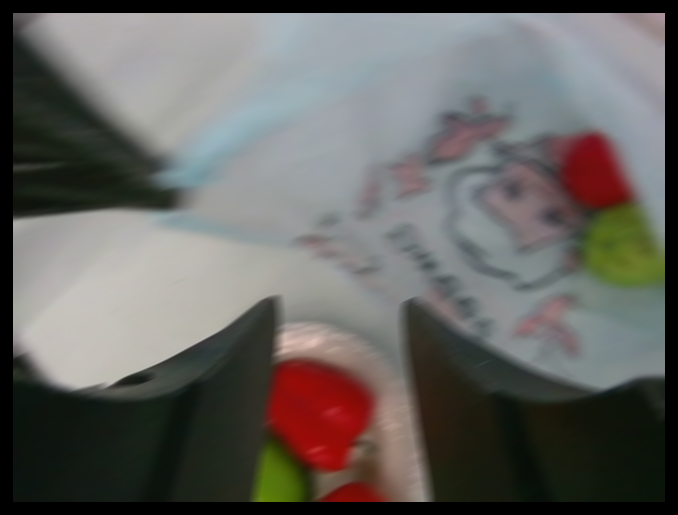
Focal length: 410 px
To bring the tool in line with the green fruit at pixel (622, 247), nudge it right.
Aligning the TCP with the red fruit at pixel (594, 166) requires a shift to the right.
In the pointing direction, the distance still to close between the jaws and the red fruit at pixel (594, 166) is 20.1cm.
